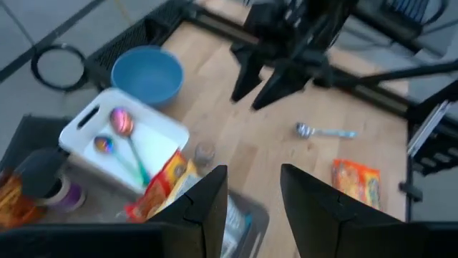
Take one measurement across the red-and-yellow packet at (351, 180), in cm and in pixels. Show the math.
Physical size ≈ 11.0 cm
Endpoints: (332, 173), (379, 190)
Apparent size = √((379 - 332)² + (190 - 173)²) = 50 px
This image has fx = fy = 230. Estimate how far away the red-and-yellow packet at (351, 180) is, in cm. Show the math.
Depth = focal length · physical size / apparent size = 230 · 11.0 / 50 = 50.6 cm
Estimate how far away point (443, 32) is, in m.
0.752
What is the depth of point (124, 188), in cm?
43.0
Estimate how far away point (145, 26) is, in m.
0.649
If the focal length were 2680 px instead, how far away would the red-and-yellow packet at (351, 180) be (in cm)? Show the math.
Depth = focal length · physical size / apparent size = 2680 · 11.0 / 50 = 589.6 cm
